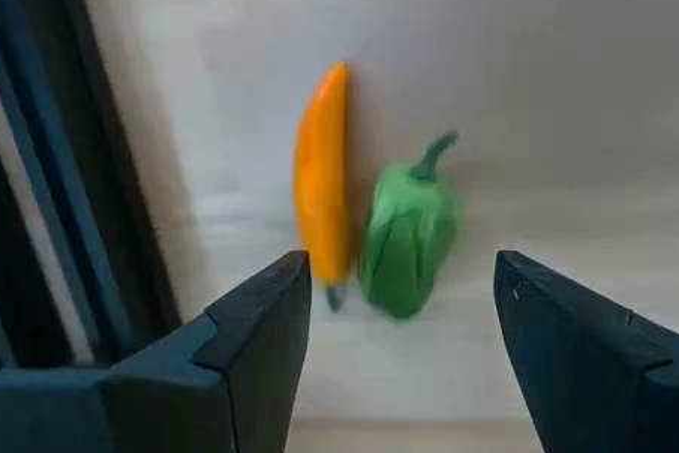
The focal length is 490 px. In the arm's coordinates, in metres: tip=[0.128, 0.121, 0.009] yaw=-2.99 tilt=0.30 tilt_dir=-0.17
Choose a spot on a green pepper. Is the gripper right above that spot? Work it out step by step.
Green pepper: pixel (406, 236)
Going straight down, the gripper lands at: (417, 260)
Gap right in the picture ≈ -0.002 m
Gap up in the picture ≈ 0.006 m
Picture right, in the arm's axes = (cos(yaw), sin(yaw)) = (cos(-2.99), sin(-2.99)) = (-0.989, -0.151)
Picture up, in the arm's axes = (-sin(yaw), cos(yaw)) = (0.151, -0.989)
Move = gap right * picture right + gap up * picture up = -0.002 * (-0.989, -0.151) + 0.006 * (0.151, -0.989) = (0.003, -0.006) m
New position = tip + move = (0.128, 0.121) + (0.003, -0.006) = (0.131, 0.115) m
Length of the move = sqrt(0.003^2 + (-0.006)^2) = 0.007 m
Lined up (within 0.02 m)? 0.007 < 0.02, so yes
